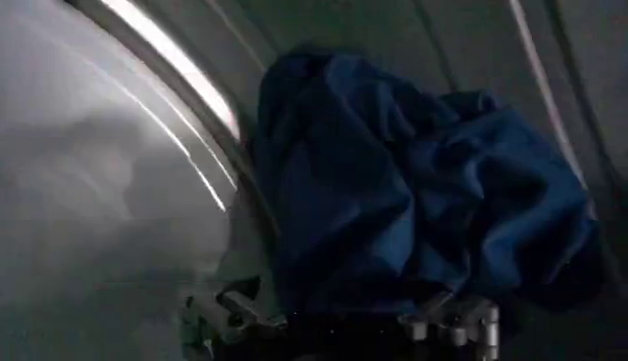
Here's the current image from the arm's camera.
Please tell me the depth of point (139,135) as seen from the camera.
=> 16.3 centimetres.
Camera distance of point (147,169)?
=> 16.8 centimetres.
Kindly provide the distance between point (139,135) and point (147,169).
=> 1.7 centimetres.
